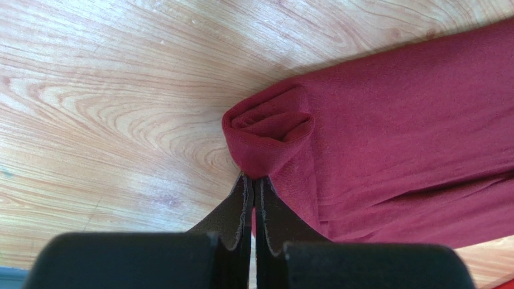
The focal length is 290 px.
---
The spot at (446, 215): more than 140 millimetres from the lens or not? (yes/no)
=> yes
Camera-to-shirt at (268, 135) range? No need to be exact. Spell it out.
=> one hundred fifty-two millimetres
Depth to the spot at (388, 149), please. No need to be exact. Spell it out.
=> one hundred ninety millimetres
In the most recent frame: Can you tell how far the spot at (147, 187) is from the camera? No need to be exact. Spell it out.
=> one hundred eighty-three millimetres
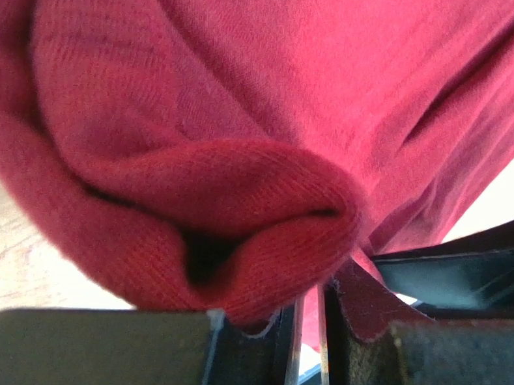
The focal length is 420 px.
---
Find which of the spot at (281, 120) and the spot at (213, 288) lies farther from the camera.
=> the spot at (281, 120)
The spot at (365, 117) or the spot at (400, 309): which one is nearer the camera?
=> the spot at (400, 309)
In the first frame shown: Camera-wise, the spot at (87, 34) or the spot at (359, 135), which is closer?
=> the spot at (87, 34)
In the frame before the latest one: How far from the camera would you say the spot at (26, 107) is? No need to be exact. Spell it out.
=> one hundred thirty-five millimetres
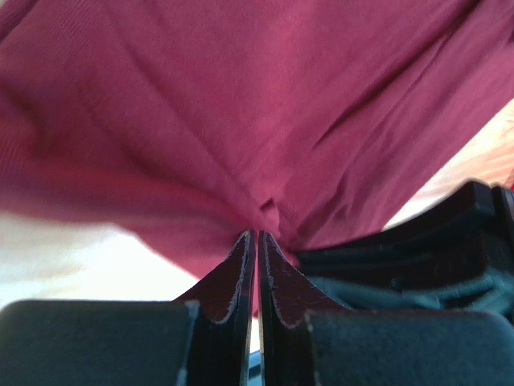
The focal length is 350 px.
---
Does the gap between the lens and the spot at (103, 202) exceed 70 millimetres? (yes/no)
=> yes
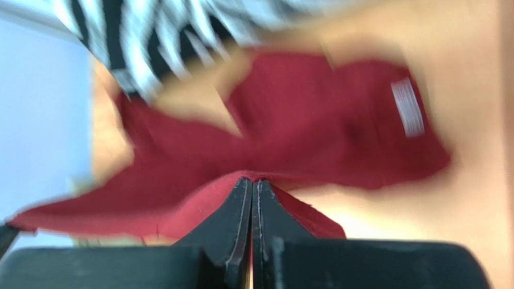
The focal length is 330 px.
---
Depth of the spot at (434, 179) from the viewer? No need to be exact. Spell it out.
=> three hundred seventy-four millimetres
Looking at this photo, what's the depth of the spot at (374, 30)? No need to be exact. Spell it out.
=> four hundred thirty-five millimetres
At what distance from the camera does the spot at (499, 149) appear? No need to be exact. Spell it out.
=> three hundred forty-four millimetres
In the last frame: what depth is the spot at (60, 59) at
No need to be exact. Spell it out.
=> eight hundred twenty-seven millimetres
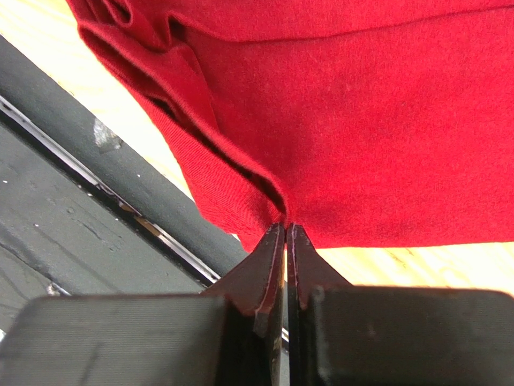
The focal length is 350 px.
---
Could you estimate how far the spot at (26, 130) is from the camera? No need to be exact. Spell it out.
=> two hundred five millimetres
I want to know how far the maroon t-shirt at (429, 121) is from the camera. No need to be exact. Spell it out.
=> one hundred seventy millimetres
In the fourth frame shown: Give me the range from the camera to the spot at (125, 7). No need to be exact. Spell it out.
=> four hundred forty-eight millimetres
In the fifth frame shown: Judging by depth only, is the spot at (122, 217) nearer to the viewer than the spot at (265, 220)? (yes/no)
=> no
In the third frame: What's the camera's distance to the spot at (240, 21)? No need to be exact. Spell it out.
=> one hundred thirty-two millimetres
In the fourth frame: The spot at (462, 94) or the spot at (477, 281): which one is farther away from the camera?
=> the spot at (462, 94)
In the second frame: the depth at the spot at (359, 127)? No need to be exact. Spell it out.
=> one hundred forty-four millimetres
